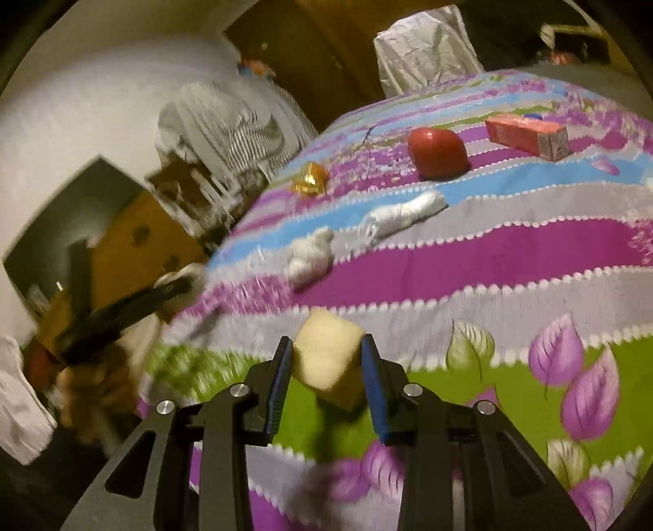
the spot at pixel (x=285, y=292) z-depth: 25 cm
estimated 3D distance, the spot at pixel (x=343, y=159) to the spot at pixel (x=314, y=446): 51 cm
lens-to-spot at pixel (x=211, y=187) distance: 138 cm
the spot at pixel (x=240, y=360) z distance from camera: 21 cm
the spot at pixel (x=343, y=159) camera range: 49 cm
